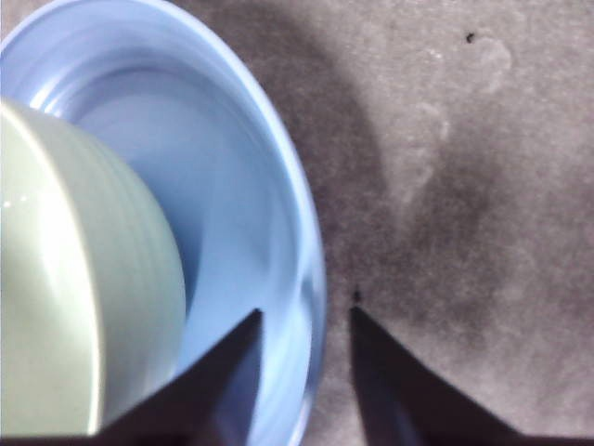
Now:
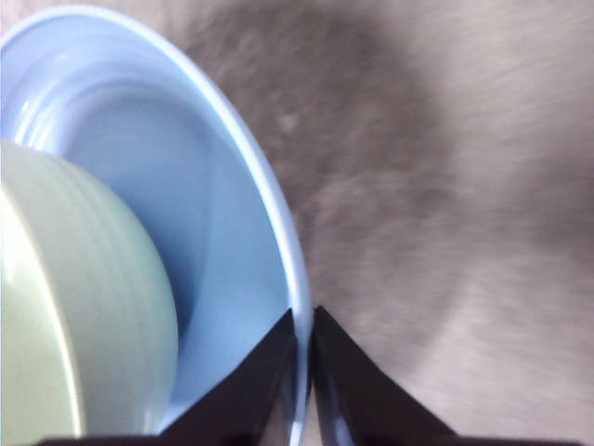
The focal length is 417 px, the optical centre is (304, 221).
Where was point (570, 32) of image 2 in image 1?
out of view
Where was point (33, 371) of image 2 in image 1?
out of view
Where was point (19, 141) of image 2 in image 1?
out of view
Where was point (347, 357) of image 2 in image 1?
on the gripper
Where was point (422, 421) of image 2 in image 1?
on the gripper
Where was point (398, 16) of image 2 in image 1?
out of view
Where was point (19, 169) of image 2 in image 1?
out of view
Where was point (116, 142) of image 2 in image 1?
out of view
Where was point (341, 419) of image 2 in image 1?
on the gripper
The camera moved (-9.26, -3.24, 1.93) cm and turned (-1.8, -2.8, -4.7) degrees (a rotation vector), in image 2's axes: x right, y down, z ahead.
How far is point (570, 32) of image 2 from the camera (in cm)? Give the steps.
In image 1: out of view, so can't triangulate
Depth ≈ 12.5 cm
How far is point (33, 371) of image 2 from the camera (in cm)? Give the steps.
In image 1: out of view, so can't triangulate
Depth ≈ 16.4 cm
